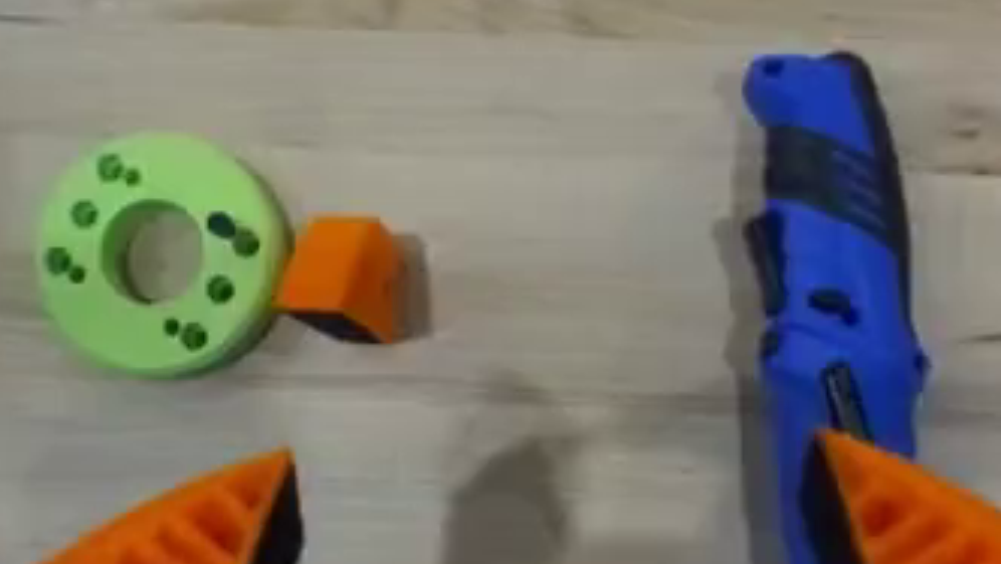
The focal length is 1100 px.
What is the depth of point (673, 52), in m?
0.411
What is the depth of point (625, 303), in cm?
40.7
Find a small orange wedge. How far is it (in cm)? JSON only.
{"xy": [348, 278], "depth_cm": 33.2}
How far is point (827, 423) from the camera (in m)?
0.361
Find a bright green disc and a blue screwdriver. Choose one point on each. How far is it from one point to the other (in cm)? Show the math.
Bright green disc: pixel (164, 251), depth: about 41.5 cm
Blue screwdriver: pixel (839, 245), depth: about 36.6 cm
Gap across the image: about 24.0 cm
Depth gap = 41.5 - 36.6 = 4.9 cm
Distance = sqrt(gap across the image^2 + depth gap^2) = sqrt(24.0^2 + 4.9^2) = 24.5 cm
